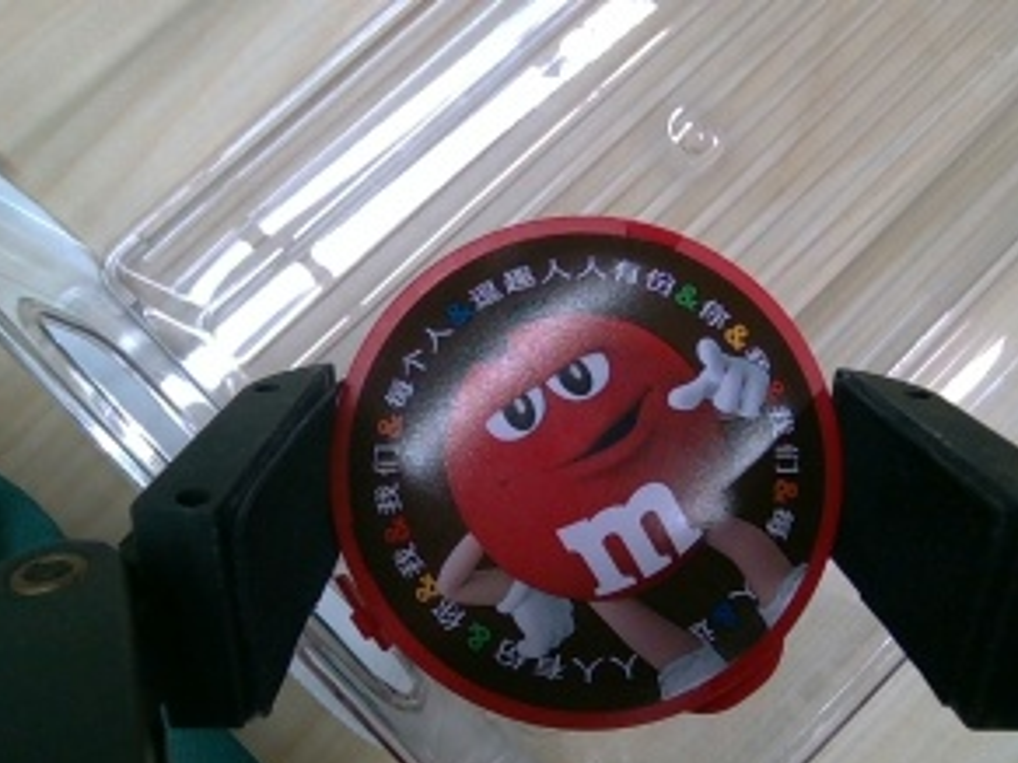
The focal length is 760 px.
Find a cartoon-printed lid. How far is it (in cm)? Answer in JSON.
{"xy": [585, 456], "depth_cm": 8.0}
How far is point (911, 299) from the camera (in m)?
0.189
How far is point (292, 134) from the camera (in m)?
0.186
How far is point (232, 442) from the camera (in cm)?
7.7
